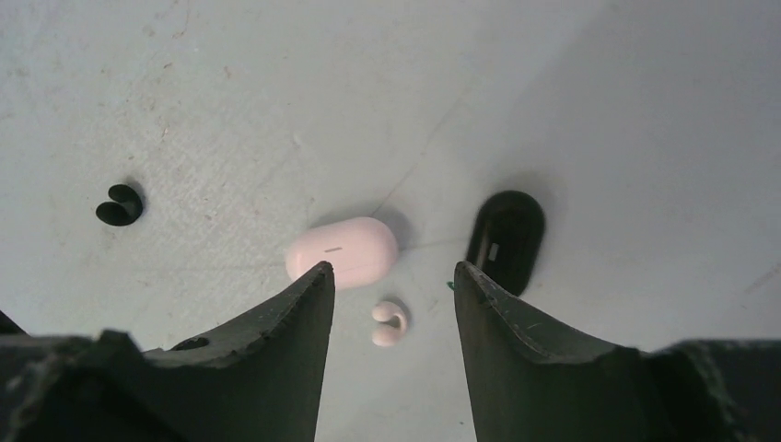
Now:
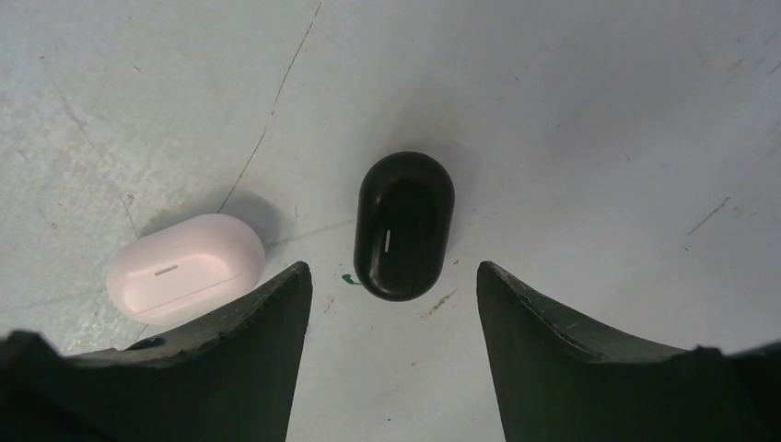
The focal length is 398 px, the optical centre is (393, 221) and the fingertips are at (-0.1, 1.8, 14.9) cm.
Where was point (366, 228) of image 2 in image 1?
[477, 242]
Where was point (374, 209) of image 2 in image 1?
[484, 229]
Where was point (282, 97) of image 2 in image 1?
[431, 143]
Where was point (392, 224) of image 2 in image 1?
[498, 241]
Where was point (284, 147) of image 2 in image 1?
[425, 178]
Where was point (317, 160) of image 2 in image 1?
[446, 190]
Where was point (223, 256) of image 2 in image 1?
[370, 247]
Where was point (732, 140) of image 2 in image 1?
out of view
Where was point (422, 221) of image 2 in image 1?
[520, 241]
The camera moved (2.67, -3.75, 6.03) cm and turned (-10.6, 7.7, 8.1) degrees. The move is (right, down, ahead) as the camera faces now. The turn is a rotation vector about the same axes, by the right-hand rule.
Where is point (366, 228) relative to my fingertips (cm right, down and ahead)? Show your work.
In image 1: (477, 242)
Lens distortion: small
With the camera's turn undone = (477, 242) rotated by (10.6, -7.7, -8.1) degrees = (420, 160)
Parallax in y = 160 - 228 = -68 px
Pixels from centre = 160 - 221 = -61 px
Depth = (focal length * move down - pixels from centre * move ahead) / parallax = (398 * (-3.75) - (-61) * 6.03) / (-68) = (-1492.5 - (-367.83)) / (-68) = -1124.67 / (-68) = 16.5 cm
Right of the camera = (x - centre x) * depth / focal length = (366 - 393) * 16.5 / 398 = -1.1 cm
Down from the camera = (y - centre y) * depth / focal length = (228 - 221) * 16.5 / 398 = 0.3 cm
From the fingertips = (right, down, depth) - fingertips = (-1.1, 0.3, 16.5) - (-0.1, 1.8, 14.9) = (-1.0, -1.5, 1.6) cm
Would the fingertips close on that exact spot? no
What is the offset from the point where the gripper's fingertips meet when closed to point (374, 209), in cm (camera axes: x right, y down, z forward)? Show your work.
In image 1: (484, 229)
Lens distortion: small
With the camera's turn undone = (484, 229) rotated by (10.6, -7.7, -8.1) degrees = (425, 146)
Parallax in y = 146 - 209 = -63 px
Pixels from centre = 146 - 221 = -75 px
Depth = (focal length * move down - pixels from centre * move ahead) / parallax = (398 * (-3.75) - (-75) * 6.03) / (-63) = (-1492.5 - (-452.25)) / (-63) = -1040.25 / (-63) = 16.5 cm
Right of the camera = (x - centre x) * depth / focal length = (374 - 393) * 16.5 / 398 = -0.8 cm
Down from the camera = (y - centre y) * depth / focal length = (209 - 221) * 16.5 / 398 = -0.5 cm
From the fingertips = (right, down, depth) - fingertips = (-0.8, -0.5, 16.5) - (-0.1, 1.8, 14.9) = (-0.7, -2.3, 1.6) cm
Would the fingertips close on that exact spot? no
